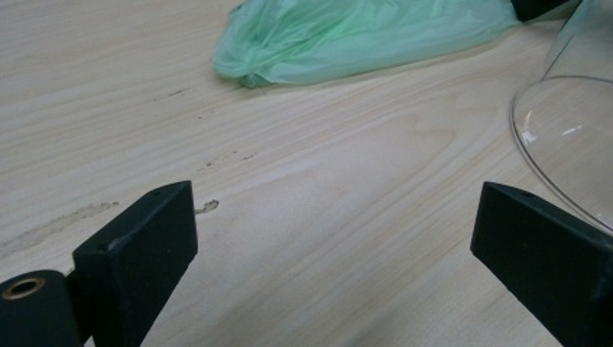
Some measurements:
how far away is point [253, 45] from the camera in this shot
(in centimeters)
Approx. 20 cm.
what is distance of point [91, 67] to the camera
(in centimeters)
Approx. 20 cm.
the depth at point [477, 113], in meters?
Approx. 0.19 m.
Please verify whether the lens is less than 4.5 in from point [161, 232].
Yes.
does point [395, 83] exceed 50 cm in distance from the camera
No.
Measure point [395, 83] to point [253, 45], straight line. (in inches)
Approx. 4 in.
